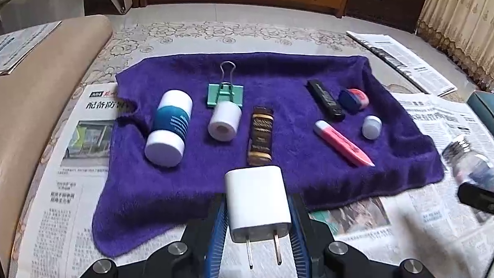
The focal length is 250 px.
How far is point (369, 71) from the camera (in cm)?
35.3
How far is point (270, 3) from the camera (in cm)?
188.6
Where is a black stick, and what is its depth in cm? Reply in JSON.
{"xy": [324, 99], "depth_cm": 31.5}
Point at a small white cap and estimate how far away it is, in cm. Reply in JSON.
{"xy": [371, 127], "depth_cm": 28.0}
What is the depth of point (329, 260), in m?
0.072
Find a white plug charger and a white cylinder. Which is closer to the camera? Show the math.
White plug charger: pixel (257, 205), depth ≈ 10.2 cm
White cylinder: pixel (224, 120), depth ≈ 24.0 cm
Comparison: 10.2 < 24.0
Closer: white plug charger
